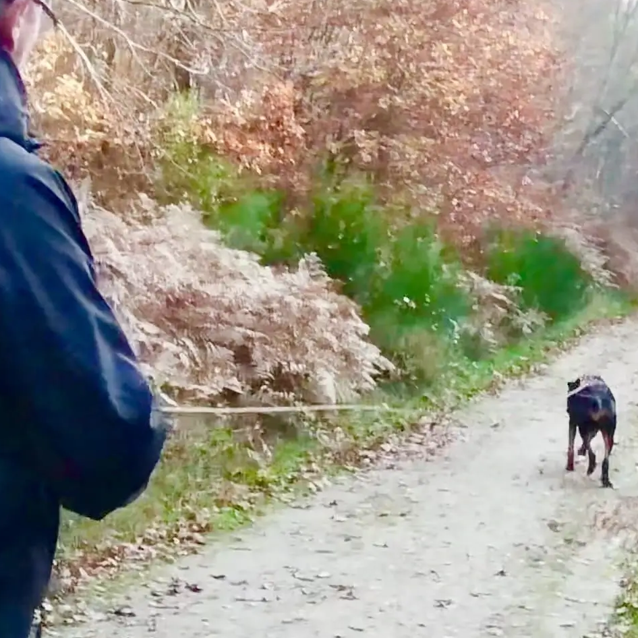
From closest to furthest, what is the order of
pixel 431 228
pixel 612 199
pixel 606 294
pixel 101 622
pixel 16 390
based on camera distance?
1. pixel 16 390
2. pixel 101 622
3. pixel 431 228
4. pixel 606 294
5. pixel 612 199

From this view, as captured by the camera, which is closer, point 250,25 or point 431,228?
point 250,25

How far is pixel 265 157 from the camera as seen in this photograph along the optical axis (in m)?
16.0

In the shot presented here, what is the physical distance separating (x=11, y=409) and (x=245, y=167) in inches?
556

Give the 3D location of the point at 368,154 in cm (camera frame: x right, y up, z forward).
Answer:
(67, 226, 2008)

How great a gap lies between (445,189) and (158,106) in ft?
26.7

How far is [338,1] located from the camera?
1913 centimetres

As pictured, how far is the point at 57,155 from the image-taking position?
12.7m

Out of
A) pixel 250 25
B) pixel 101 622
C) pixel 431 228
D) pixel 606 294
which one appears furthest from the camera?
pixel 606 294

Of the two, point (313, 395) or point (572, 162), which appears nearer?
point (313, 395)

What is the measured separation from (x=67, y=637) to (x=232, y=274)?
603cm

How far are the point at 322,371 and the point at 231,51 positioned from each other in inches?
125

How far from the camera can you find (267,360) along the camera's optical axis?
13.4 metres

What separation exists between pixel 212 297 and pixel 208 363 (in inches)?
28.5

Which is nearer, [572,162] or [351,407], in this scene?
[351,407]

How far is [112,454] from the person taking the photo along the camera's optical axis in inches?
85.5

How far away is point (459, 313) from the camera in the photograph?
841 inches

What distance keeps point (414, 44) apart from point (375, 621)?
1206 cm

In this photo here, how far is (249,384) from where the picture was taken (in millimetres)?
13409

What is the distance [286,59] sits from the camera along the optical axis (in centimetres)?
1785

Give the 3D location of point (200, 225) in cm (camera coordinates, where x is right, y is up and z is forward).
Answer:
(-119, 93, 1441)

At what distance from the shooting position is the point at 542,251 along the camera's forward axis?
1155 inches

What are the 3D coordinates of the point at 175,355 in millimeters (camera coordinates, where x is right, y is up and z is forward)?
(-1209, -310, 12097)
